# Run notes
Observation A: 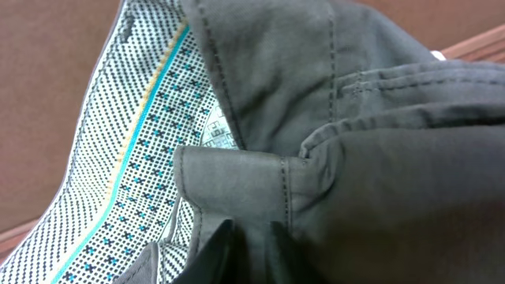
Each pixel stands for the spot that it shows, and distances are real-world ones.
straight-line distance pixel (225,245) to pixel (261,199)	2 centimeters
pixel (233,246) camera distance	8 centimeters
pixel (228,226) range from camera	9 centimeters
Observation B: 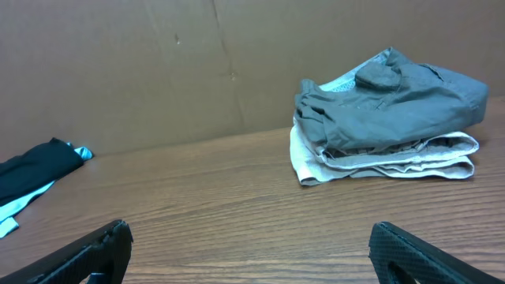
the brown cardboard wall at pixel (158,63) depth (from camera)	60 centimeters
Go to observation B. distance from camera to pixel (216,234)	36 centimeters
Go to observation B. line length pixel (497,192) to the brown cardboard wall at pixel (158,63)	65 centimeters
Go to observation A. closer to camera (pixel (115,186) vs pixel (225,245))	pixel (225,245)
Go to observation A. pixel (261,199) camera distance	9 centimeters
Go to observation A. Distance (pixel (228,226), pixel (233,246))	1 centimeter
